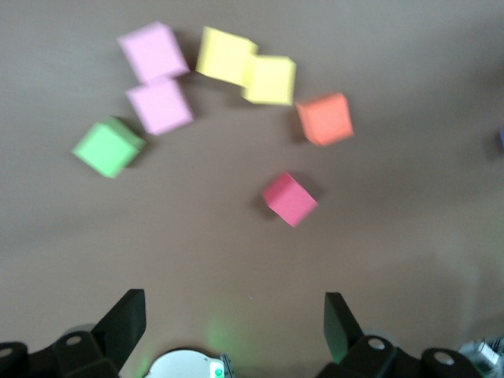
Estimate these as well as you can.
To line the yellow block at (x=224, y=51) up horizontally with the green block at (x=109, y=146) in the image, which way should it not slide, right or left?
right
If this photo were flipped horizontally, left to right, would the orange block at (x=324, y=116) be on the left or right side of the light pink block at (x=158, y=101)?
left
If you crop this photo a little at a time from the bottom edge, which of the orange block at (x=324, y=116) or the yellow block at (x=224, y=51) gets cut off first?
the orange block
